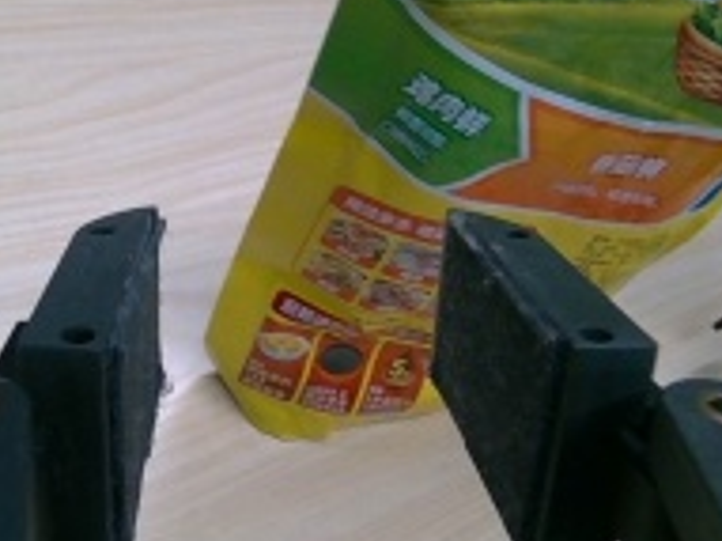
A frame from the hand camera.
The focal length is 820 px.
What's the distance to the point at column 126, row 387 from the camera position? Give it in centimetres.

8.2

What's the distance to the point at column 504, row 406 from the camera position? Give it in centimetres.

9.5

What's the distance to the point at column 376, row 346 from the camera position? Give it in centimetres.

22.7

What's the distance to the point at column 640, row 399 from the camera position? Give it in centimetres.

8.4

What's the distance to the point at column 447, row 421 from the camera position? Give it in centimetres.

27.4

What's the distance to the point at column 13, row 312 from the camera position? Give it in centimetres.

23.5

